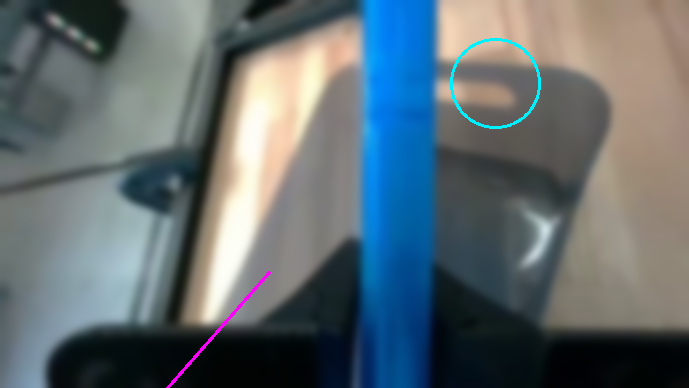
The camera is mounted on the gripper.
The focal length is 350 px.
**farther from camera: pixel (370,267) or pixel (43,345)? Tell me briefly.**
Pixel (43,345).

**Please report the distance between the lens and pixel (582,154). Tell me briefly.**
That's 8.0 inches.

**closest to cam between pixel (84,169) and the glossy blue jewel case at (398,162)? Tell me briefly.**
The glossy blue jewel case at (398,162), by the look of it.

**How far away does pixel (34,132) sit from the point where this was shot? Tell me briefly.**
It's about 113.5 inches away.

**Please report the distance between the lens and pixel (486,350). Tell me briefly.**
Maybe 1.9 inches.

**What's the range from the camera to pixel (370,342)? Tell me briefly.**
It's about 2.6 inches away.

